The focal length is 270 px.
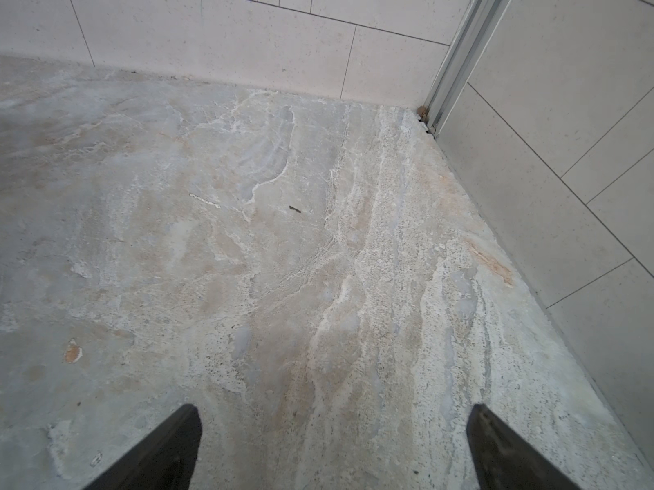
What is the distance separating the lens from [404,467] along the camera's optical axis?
148 millimetres

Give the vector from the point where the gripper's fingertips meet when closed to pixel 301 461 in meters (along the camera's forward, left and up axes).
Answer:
(0.047, 0.014, -0.051)

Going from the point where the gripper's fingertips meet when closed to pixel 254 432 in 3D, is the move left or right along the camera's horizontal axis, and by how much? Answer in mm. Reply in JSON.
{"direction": "left", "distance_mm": 40}

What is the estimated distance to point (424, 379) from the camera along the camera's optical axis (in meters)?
0.18

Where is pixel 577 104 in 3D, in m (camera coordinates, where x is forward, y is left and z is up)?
(0.277, -0.247, 0.128)

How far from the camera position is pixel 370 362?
180 mm

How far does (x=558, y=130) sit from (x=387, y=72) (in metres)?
0.23

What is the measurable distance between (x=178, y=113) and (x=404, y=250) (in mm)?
267

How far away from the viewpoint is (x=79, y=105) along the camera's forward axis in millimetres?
272

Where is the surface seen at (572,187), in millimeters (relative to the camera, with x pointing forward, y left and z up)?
(279, -247, 53)

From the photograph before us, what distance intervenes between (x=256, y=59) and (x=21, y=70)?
9.29 inches

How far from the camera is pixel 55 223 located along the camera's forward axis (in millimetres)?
193

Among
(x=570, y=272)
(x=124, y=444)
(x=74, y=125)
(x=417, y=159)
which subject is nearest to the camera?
(x=124, y=444)

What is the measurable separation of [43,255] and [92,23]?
271 mm

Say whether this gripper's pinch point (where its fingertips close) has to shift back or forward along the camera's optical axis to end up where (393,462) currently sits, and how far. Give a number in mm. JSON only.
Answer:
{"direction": "forward", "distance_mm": 56}

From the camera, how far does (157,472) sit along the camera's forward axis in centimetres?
6.8

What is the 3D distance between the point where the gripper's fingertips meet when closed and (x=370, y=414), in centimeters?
8.4

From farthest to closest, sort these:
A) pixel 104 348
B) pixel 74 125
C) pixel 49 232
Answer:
pixel 74 125 → pixel 49 232 → pixel 104 348

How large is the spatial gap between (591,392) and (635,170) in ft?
0.58

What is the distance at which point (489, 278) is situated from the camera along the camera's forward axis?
25.4cm

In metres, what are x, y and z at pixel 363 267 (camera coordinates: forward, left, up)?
(0.227, -0.030, -0.019)

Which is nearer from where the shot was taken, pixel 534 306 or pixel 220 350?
pixel 220 350

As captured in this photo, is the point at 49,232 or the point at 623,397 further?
the point at 623,397

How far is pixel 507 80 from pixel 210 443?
0.45m

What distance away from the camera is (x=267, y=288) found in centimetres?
19.7

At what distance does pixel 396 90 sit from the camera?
0.43 metres

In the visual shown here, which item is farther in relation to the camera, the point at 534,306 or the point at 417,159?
the point at 417,159
